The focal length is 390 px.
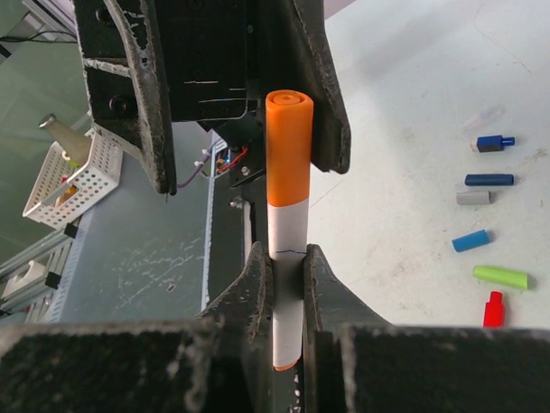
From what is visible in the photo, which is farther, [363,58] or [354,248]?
[363,58]

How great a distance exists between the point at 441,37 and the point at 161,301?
0.537 m

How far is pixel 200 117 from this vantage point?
16.6 centimetres

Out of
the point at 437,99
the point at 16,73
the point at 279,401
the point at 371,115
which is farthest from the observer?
the point at 16,73

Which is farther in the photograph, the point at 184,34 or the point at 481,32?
the point at 481,32

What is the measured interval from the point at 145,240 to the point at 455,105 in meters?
0.518

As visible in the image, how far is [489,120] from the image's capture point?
0.407m

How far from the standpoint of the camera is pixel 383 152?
0.471 metres

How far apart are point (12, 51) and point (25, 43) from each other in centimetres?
3.8

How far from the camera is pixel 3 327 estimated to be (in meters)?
0.784

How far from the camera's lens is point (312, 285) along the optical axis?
100mm

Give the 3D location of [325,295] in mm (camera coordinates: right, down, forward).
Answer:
(12, 21, 92)

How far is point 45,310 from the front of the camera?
73.9cm

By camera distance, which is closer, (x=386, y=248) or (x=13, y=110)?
(x=386, y=248)

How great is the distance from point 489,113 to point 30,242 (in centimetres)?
171.7

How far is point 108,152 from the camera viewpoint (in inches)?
34.69

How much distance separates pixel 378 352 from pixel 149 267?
2.052ft

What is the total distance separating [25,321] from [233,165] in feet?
1.705

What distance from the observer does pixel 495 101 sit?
1.365ft

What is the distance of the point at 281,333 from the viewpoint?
0.420 feet

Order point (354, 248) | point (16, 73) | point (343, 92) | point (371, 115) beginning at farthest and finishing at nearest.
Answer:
1. point (16, 73)
2. point (343, 92)
3. point (371, 115)
4. point (354, 248)

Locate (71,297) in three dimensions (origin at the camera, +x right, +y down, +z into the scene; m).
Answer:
(-0.363, 0.163, 0.708)

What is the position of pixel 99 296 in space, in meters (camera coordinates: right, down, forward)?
(-0.291, 0.150, 0.658)
